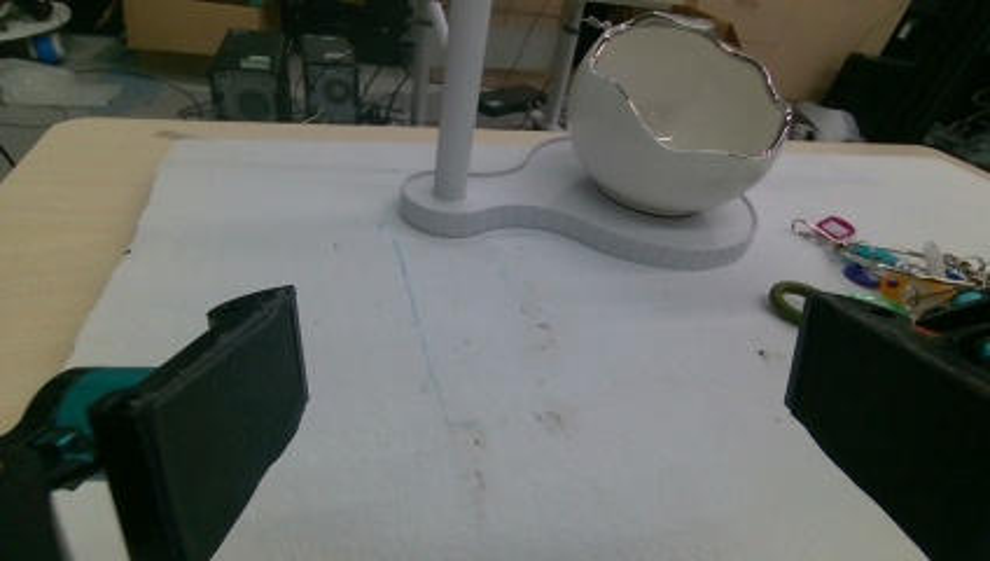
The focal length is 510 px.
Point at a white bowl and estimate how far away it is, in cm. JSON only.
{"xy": [678, 113], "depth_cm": 36.8}
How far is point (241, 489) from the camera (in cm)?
6.7
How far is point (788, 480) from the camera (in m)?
0.200
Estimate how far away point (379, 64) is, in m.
2.603
